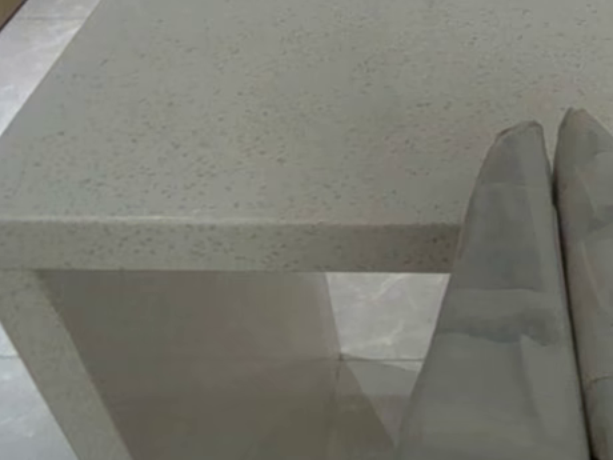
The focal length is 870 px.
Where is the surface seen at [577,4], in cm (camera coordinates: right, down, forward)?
(20.7, -17.2, 63.5)

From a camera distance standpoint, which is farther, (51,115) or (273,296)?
(273,296)

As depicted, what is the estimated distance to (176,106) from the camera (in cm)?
58.0

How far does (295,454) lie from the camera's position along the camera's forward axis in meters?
1.172

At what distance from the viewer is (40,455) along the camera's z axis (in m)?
1.480

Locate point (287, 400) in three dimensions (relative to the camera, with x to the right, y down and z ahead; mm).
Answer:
(-18, 215, 1132)

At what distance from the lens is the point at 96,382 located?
0.617 m

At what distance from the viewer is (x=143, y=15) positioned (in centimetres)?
68.3

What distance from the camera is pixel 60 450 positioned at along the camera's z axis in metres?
1.479

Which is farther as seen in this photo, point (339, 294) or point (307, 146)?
point (339, 294)

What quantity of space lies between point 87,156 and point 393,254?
195 millimetres

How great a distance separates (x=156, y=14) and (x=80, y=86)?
103 millimetres

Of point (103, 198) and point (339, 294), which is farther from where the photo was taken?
point (339, 294)

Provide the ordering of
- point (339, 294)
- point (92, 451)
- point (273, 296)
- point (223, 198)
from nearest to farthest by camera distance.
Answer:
point (223, 198)
point (92, 451)
point (273, 296)
point (339, 294)

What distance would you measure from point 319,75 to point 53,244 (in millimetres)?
199

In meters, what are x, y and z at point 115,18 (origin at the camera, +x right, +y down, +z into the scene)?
(-0.137, -0.158, 0.681)

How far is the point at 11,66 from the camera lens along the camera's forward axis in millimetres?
2441

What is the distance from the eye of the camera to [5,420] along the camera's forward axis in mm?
1538

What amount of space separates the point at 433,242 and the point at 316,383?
84.8 centimetres

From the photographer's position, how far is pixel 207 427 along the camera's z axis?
83.5 centimetres

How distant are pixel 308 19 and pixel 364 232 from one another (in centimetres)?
23.8

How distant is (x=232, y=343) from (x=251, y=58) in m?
0.365

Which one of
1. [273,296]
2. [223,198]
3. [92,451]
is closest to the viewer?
[223,198]
